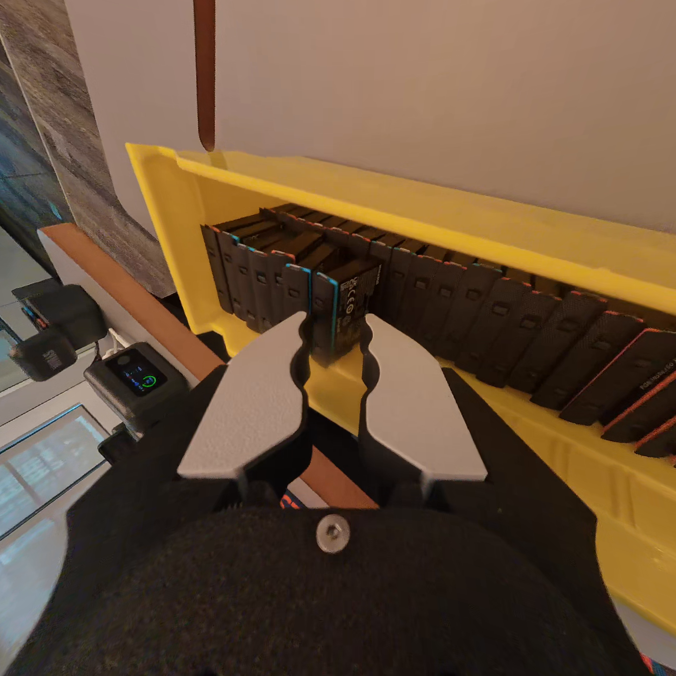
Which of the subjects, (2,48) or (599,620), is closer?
(599,620)

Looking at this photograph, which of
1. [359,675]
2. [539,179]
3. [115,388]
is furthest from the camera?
[115,388]

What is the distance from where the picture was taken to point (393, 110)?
0.15m

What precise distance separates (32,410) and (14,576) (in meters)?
1.46

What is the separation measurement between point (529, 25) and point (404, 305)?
0.12 meters

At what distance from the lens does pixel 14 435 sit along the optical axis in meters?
2.83

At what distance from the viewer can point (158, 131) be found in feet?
0.84

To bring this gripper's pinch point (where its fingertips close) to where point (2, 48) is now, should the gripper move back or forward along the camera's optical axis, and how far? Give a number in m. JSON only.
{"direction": "forward", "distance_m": 1.459}

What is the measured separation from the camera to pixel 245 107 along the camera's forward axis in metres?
0.20

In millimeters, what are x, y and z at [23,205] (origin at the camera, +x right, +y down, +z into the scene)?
(-3323, -1400, 2996)

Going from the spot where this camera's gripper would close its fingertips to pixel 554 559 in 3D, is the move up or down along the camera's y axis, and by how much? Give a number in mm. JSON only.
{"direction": "down", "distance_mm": 48}

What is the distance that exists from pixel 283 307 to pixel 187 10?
0.21 metres

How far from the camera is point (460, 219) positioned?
8.0 centimetres

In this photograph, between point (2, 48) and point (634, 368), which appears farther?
point (2, 48)

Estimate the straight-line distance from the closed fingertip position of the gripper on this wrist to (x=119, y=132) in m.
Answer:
0.33

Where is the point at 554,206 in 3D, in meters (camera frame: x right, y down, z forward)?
(0.101, -0.062, 0.133)

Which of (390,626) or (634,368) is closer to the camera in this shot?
(390,626)

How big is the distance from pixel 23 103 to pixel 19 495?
3230 millimetres

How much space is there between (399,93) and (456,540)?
185 millimetres

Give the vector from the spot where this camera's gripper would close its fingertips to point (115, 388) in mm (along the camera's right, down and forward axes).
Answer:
(-209, 58, 125)

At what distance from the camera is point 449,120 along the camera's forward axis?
0.14 meters

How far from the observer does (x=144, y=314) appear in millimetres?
297

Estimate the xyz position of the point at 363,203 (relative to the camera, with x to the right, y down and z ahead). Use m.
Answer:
(0.007, -0.039, 0.081)

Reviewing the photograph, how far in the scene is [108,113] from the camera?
0.28m

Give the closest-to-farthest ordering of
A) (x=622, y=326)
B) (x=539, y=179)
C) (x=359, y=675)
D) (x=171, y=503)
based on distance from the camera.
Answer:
(x=359, y=675)
(x=171, y=503)
(x=622, y=326)
(x=539, y=179)

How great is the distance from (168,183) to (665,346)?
21.9 centimetres

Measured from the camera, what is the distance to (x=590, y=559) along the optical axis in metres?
0.05
